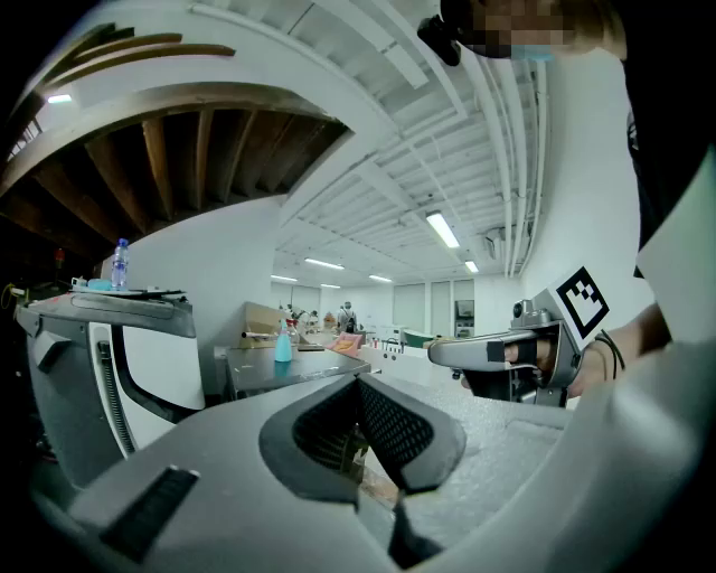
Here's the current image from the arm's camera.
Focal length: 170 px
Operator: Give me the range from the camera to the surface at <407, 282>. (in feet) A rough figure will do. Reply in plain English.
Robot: Roughly 19 feet.
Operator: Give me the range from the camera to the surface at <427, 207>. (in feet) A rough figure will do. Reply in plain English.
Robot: Roughly 7 feet.
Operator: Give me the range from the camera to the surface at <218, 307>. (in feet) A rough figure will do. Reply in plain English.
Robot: Roughly 5 feet.
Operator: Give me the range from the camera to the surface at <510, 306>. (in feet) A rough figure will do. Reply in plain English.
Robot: Roughly 13 feet.
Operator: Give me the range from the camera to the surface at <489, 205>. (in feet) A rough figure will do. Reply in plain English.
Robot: Roughly 7 feet.
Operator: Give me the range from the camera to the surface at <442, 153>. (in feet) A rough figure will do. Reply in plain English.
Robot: Roughly 4 feet.
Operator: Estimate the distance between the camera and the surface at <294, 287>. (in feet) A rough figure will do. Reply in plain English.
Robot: About 20 feet from the camera.
